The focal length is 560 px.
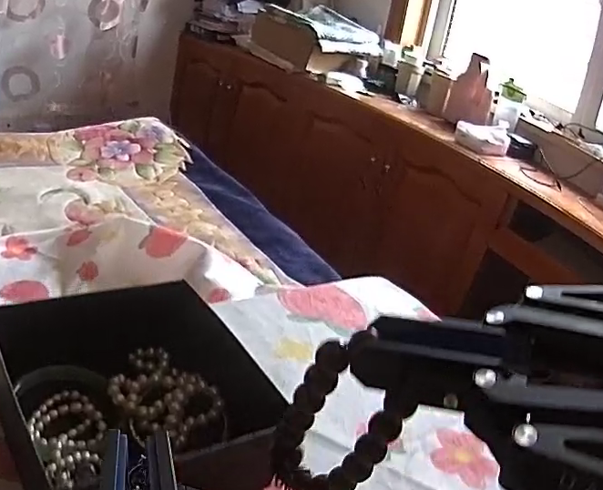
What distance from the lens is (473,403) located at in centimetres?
16.5

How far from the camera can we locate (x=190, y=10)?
220.3cm

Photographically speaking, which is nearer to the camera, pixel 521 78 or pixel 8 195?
pixel 8 195

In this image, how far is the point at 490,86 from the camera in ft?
5.300

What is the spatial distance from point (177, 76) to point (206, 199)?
1.244 metres

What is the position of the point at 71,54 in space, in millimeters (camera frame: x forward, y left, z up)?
(1925, 828, 751)

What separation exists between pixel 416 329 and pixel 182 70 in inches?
89.02

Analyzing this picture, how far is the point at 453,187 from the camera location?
1452 millimetres

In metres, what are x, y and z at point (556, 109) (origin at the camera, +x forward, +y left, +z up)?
(1.710, -0.876, 0.455)

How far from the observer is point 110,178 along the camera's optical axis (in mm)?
1247

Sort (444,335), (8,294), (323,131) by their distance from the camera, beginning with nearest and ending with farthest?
(444,335), (8,294), (323,131)

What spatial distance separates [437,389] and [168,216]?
1046mm

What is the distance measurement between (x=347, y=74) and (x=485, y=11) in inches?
24.53

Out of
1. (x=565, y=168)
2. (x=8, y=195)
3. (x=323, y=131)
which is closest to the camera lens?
(x=8, y=195)

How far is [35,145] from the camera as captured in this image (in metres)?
1.258

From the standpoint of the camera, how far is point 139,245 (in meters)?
0.874

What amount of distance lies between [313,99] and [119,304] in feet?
5.088

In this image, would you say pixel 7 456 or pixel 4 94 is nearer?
pixel 7 456

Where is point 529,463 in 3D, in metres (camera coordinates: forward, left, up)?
(0.137, -0.066, -0.055)

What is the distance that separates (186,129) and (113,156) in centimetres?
101.5

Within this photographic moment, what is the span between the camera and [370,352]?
0.191 meters

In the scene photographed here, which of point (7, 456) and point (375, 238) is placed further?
point (375, 238)

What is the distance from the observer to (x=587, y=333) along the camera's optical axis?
0.613ft
